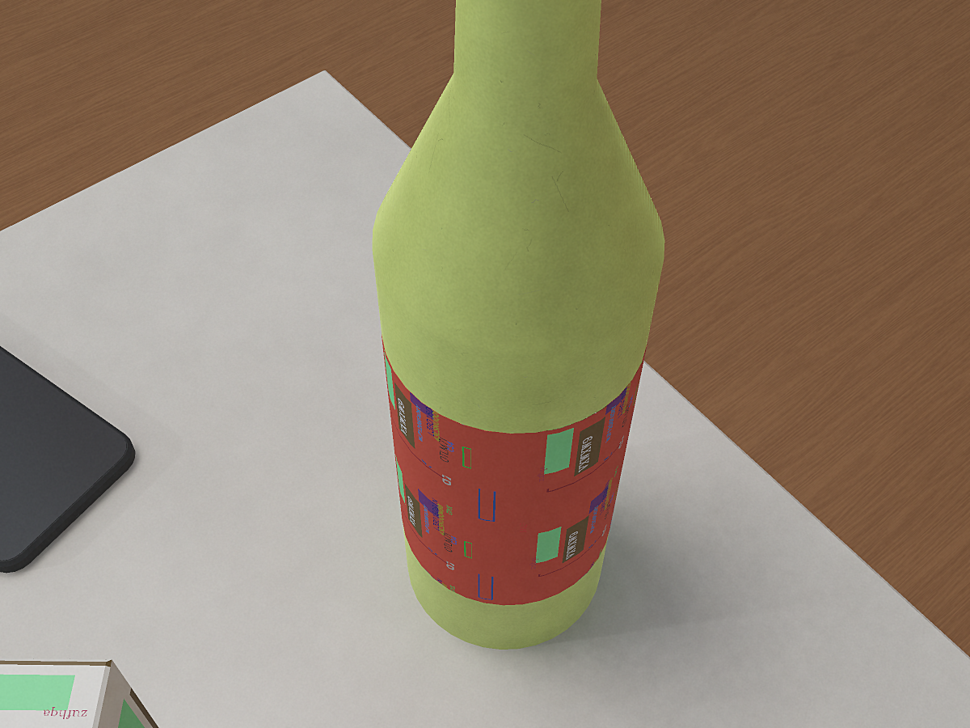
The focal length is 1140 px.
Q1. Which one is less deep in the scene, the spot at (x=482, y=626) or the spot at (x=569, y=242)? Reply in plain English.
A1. Closer: the spot at (x=569, y=242)

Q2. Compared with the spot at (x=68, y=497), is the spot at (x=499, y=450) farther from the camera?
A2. no

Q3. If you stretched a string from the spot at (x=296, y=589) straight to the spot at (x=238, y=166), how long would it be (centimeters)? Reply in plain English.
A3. Roughly 23.5 centimeters in a straight line.

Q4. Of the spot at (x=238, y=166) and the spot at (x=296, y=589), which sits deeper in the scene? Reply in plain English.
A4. That's the spot at (x=238, y=166).

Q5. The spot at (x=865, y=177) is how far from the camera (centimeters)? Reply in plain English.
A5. I'd say 169.4 centimeters.

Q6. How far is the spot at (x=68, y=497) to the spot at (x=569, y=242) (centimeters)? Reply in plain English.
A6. roughly 27.7 centimeters

